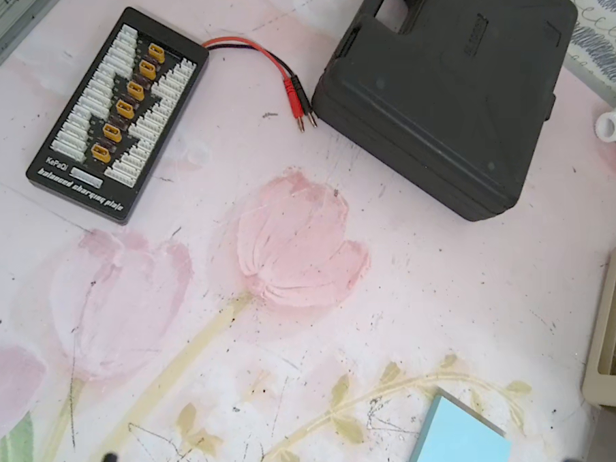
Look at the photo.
- Would a gripper entering from the left border of the photo reach the black case at <435, 93> sooner than one entering from the right border?
(A) yes
(B) no
- (B) no
- Does dragging the black case at <435, 93> rightward take it away from the middle of the image?
(A) yes
(B) no
- (A) yes
